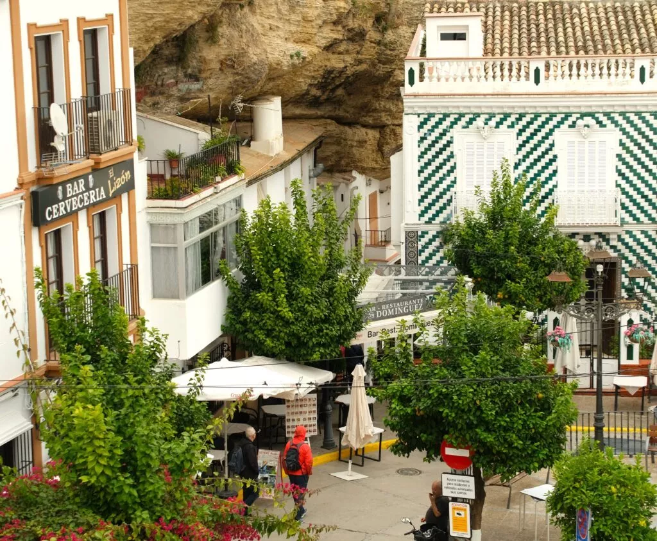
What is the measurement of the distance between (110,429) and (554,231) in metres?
15.8

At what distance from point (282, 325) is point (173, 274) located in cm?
228

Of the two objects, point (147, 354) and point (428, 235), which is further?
point (428, 235)

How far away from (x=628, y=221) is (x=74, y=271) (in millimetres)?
14928

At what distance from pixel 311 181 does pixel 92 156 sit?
1581 cm

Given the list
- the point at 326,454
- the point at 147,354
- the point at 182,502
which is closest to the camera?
the point at 182,502

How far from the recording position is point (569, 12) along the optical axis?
33031 mm

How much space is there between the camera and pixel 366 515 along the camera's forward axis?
866 inches

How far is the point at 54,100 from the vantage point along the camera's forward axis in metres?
20.3

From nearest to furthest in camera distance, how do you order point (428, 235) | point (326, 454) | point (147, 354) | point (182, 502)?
1. point (182, 502)
2. point (147, 354)
3. point (326, 454)
4. point (428, 235)

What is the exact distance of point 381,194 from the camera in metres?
42.1

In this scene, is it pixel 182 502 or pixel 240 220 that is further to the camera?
pixel 240 220

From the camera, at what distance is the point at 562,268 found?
28.2 m

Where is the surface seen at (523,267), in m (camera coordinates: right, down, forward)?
(4.08, -0.07, 27.95)

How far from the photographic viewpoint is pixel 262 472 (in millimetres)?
22297

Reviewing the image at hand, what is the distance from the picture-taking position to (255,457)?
70.9 ft

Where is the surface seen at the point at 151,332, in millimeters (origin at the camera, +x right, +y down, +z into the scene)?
(-2537, 893, 19156)

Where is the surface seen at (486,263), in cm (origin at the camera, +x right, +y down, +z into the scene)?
(335, -15, 2823)

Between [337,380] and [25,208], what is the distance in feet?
32.4

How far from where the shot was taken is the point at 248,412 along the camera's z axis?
26422 mm

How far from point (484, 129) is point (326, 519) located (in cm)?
1195

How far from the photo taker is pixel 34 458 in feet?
64.8
